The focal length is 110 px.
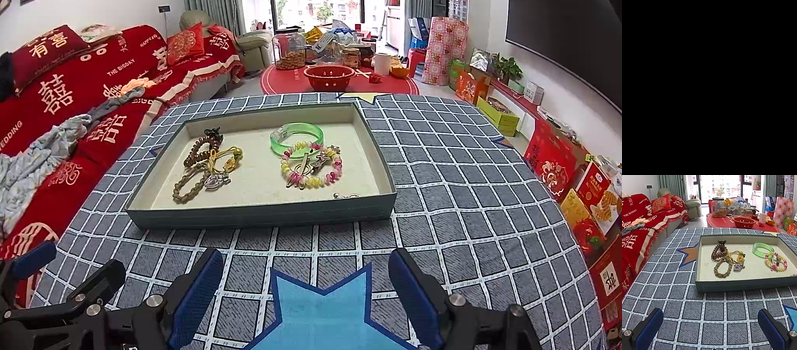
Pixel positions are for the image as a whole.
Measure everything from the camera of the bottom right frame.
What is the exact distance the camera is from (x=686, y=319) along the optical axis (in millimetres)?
174

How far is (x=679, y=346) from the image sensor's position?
135 mm

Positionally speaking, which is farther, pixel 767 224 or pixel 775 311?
pixel 767 224

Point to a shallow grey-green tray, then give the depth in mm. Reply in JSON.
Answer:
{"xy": [752, 283], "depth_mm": 203}

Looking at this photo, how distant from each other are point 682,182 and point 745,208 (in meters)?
2.491

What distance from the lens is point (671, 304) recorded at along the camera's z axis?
0.201 meters

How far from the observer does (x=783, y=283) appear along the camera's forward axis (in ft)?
0.681

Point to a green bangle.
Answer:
[763, 249]

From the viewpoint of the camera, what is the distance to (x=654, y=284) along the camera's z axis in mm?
248

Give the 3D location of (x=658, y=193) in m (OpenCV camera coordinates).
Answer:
(-1.137, -1.619, 2.061)

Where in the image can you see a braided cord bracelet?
[723, 268]

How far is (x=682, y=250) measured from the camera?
0.365m

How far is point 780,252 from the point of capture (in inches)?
13.15

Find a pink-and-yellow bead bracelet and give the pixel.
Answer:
[775,261]

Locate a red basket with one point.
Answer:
[743,222]

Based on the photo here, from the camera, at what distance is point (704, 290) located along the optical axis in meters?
0.214

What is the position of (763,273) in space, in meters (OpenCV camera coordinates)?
(0.131, 0.025, 0.252)

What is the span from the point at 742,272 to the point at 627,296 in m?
0.287

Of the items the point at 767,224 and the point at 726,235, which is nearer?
the point at 726,235

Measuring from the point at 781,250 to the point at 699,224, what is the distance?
220.2 centimetres

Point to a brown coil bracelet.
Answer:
[720, 251]

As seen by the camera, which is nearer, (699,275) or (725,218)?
(699,275)

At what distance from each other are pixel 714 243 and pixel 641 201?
80.85 inches
